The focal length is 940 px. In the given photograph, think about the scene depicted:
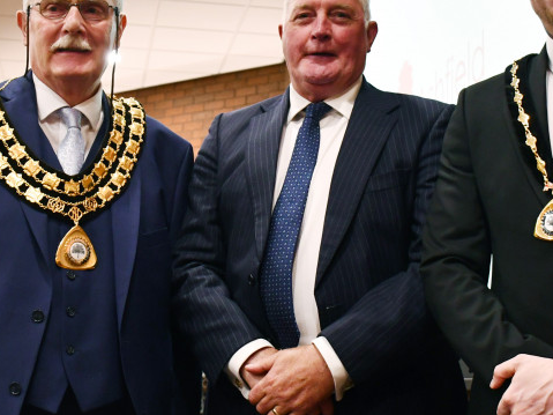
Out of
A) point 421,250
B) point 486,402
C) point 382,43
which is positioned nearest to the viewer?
point 486,402

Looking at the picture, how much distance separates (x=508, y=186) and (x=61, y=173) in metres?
0.95

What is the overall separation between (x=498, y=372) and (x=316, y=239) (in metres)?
0.57

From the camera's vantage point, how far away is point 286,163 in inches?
79.6

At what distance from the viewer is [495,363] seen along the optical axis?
144 centimetres

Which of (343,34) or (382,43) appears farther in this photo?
(382,43)

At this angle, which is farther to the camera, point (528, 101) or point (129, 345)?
point (129, 345)

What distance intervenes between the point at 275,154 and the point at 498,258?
24.2 inches

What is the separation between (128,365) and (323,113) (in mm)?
665

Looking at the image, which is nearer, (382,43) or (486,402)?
(486,402)

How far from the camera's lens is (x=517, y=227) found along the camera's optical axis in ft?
5.00

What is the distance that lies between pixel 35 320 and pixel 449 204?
0.82 meters

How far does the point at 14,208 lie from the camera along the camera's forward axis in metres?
1.93

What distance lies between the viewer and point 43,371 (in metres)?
1.83

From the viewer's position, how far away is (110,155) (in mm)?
2077

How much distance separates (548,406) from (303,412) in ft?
1.67

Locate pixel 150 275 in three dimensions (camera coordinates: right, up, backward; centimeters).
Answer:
(-26, -14, -200)

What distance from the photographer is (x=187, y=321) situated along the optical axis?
1942 mm

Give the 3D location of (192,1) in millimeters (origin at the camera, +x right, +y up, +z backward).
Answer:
(-627, 1535, -7014)

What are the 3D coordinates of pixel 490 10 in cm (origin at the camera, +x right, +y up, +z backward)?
(72, 66, -308)

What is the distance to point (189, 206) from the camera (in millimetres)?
2122

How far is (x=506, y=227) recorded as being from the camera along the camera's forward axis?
1.54m

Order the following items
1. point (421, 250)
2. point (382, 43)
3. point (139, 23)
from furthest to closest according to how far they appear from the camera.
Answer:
point (139, 23), point (382, 43), point (421, 250)
